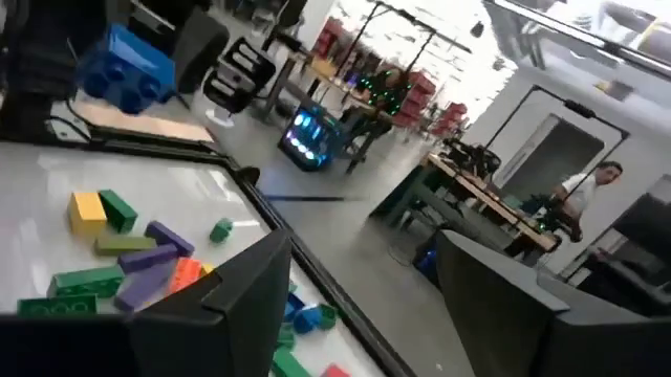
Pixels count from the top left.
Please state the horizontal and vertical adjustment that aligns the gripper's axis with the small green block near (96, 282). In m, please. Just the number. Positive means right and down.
[-0.276, +0.174]
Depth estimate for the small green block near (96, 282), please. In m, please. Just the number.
0.375
